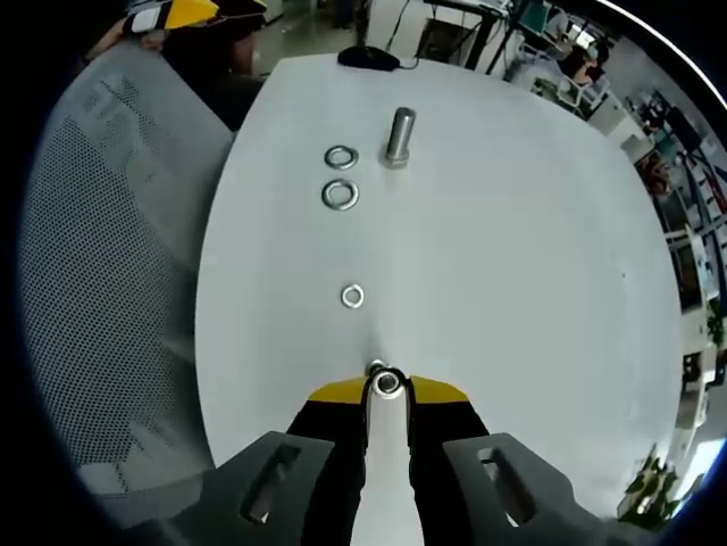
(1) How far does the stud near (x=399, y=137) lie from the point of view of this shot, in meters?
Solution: Relative to the camera, the stud near (x=399, y=137) sits at a depth of 0.201 m.
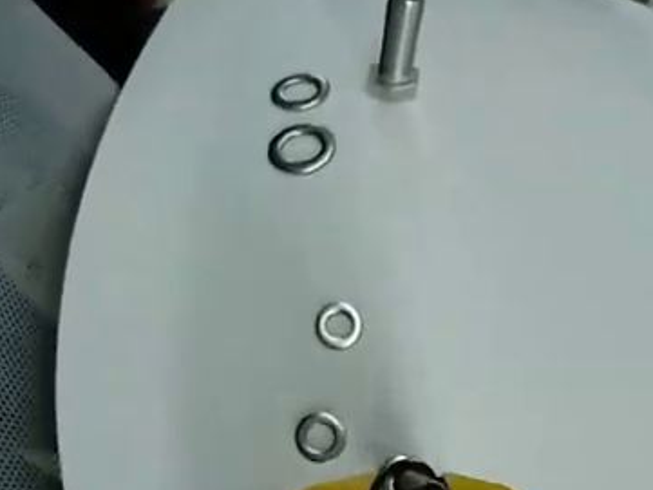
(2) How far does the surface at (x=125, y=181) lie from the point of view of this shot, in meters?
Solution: Relative to the camera, the surface at (x=125, y=181) sits at a depth of 0.204 m.
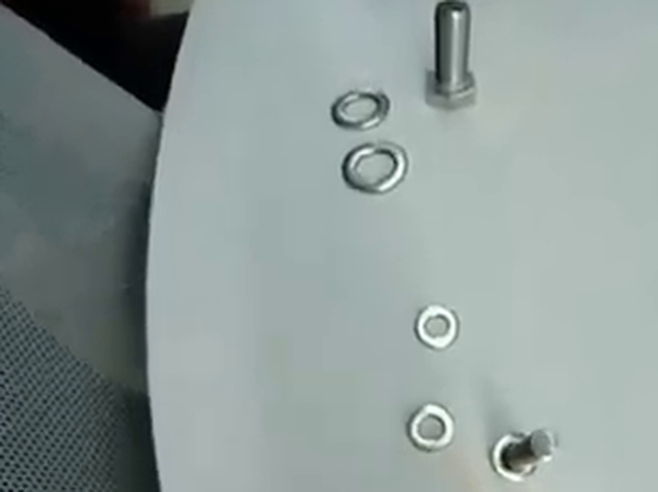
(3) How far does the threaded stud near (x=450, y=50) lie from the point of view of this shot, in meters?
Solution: Relative to the camera, the threaded stud near (x=450, y=50) sits at a depth of 0.231 m.
